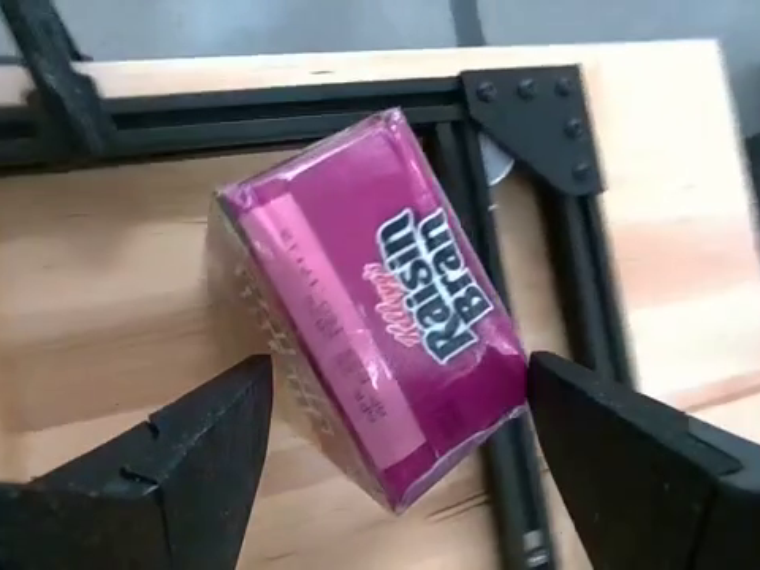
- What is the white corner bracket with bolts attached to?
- The bracket is black, not white; it's attached to black rails.
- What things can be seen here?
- A cereal box, black metal rails, a bracket, a wooden surface and gripper fingers.
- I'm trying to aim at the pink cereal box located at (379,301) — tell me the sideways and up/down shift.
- left 0.2 inches, up 0.7 inches
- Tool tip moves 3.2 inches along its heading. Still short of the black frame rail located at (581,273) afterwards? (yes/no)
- yes
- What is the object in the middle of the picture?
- It is a small purple box of Kellogg's Raisin Bran cereal.
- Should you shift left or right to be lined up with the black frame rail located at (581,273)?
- right
